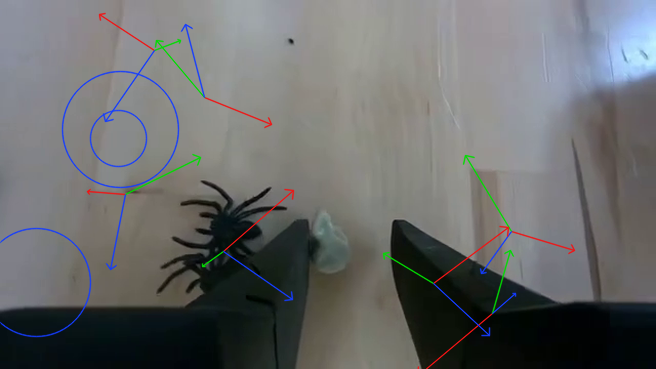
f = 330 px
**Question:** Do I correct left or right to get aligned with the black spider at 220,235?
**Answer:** left

